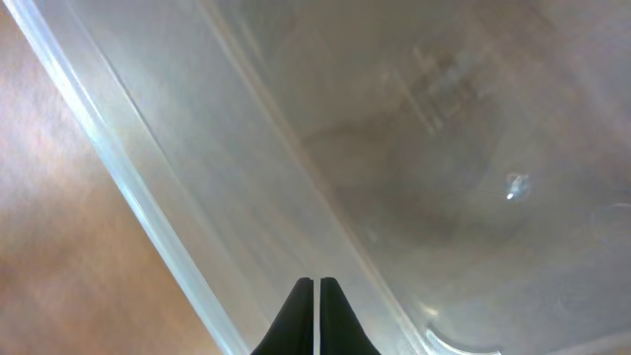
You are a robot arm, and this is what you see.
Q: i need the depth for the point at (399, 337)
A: 175 mm
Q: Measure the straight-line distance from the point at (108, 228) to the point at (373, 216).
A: 180 mm
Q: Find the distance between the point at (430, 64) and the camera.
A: 149 mm
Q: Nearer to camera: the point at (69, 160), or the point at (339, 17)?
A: the point at (339, 17)
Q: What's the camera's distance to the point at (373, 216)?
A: 167 mm
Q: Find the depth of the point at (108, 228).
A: 219 mm
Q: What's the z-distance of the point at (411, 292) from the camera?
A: 169 mm
